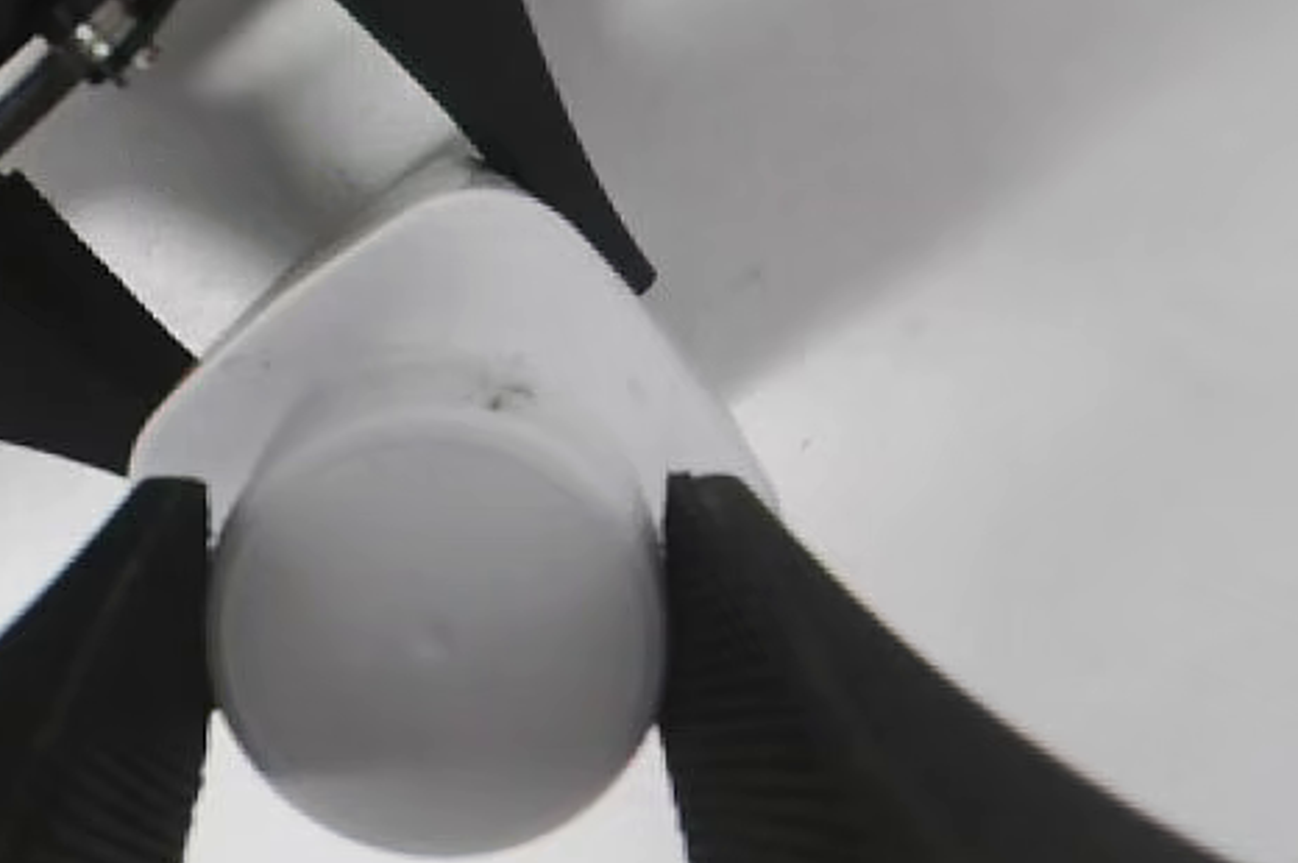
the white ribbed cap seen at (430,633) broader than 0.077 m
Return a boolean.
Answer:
false
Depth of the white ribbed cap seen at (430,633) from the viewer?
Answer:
0.107 m
